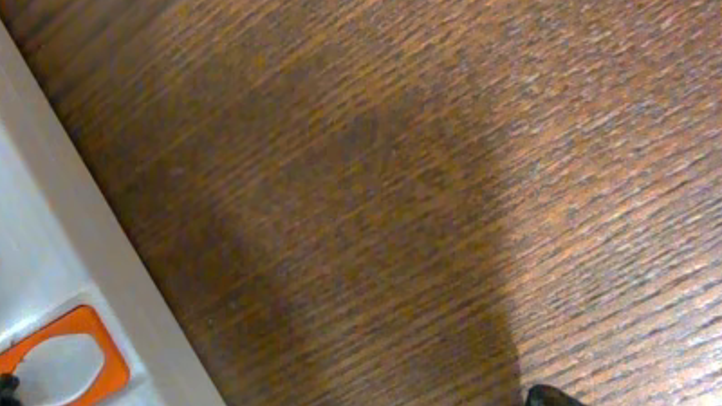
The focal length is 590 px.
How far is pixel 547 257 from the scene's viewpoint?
105 mm

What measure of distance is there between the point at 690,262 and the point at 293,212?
0.217 feet

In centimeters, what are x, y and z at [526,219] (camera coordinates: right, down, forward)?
(2.8, 0.3, 10.5)

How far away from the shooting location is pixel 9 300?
0.303 ft

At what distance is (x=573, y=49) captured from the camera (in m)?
0.101

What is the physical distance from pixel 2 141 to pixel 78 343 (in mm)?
38

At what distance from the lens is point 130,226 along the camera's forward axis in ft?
0.380

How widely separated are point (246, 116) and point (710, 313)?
0.085 meters

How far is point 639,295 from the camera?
10.4 cm

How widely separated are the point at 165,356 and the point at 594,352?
7.4 cm

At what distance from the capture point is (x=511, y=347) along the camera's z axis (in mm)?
108

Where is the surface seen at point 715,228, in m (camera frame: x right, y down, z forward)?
(0.055, 0.004, 0.101)

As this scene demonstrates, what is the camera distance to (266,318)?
0.114m

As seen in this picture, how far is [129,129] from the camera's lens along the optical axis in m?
0.113

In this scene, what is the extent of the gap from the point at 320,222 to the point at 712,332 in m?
0.066

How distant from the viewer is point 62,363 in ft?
0.306

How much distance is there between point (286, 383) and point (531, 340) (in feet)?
0.151

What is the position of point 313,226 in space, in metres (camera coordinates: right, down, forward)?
(-0.009, 0.004, 0.111)
